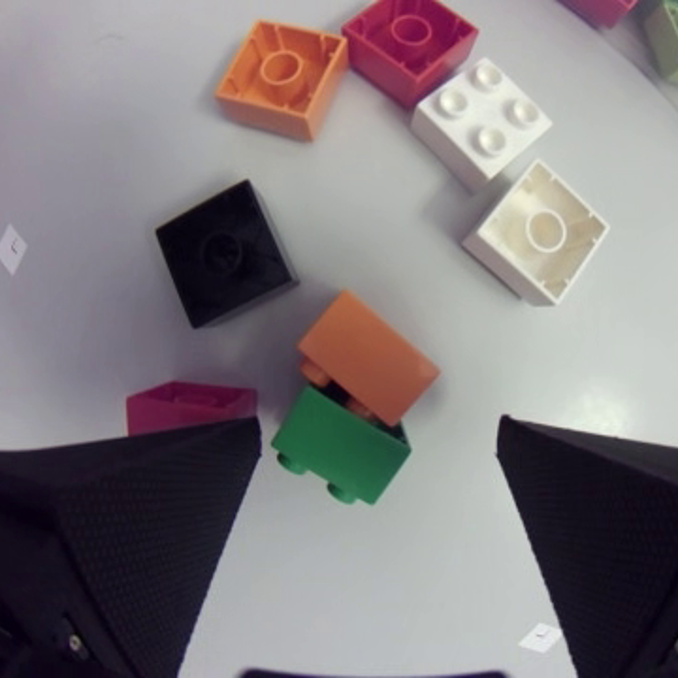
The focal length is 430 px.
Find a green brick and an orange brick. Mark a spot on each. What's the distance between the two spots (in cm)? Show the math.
Green brick: pixel (341, 447), depth ≈ 10.3 cm
Orange brick: pixel (370, 358), depth ≈ 10.6 cm
Offset across the image ≈ 2.3 cm
Depth offset = 10.6 - 10.3 = 0.3 cm
Distance = sqrt(offset across the image^2 + depth offset^2) = sqrt(2.3^2 + 0.3^2) = 2.3 cm
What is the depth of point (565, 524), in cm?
7.2
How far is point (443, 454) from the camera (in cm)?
13.7
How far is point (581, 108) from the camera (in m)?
0.139
